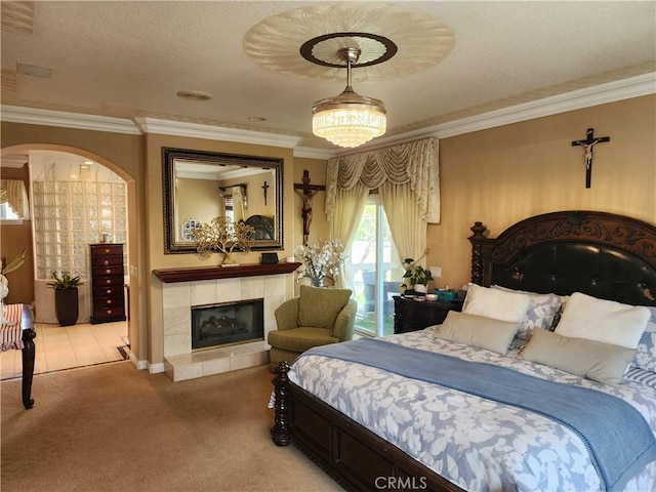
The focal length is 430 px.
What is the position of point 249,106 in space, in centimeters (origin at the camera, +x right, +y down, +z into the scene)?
(-71, -126, 383)

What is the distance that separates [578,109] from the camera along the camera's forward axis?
3.42m

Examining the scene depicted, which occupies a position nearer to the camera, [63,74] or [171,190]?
[63,74]

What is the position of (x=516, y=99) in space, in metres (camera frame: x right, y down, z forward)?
(1.58, -1.23, 3.58)

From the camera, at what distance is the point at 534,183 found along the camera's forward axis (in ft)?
12.2

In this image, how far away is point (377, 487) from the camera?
7.47ft

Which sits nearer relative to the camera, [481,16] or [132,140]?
[481,16]

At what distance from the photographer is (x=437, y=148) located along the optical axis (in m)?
4.54

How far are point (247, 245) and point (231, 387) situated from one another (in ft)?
5.42

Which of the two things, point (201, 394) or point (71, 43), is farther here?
point (201, 394)

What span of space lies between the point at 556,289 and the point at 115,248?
6280mm

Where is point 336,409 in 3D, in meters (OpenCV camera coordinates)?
(0.05, 1.00, 2.60)

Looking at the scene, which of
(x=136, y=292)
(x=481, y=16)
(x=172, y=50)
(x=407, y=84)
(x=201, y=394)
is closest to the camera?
(x=481, y=16)

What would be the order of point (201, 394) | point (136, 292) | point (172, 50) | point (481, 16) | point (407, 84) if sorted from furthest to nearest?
point (136, 292) → point (201, 394) → point (407, 84) → point (172, 50) → point (481, 16)

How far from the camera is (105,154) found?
170 inches

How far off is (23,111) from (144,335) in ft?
8.05

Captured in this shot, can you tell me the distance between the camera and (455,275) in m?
4.41

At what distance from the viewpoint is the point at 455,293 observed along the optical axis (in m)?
4.18

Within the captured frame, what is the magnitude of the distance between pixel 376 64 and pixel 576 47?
46.5 inches

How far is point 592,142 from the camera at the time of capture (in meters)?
3.30

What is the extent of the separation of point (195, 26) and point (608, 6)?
2.06m

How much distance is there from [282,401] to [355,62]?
236 centimetres

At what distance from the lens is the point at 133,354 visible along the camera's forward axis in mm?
4855
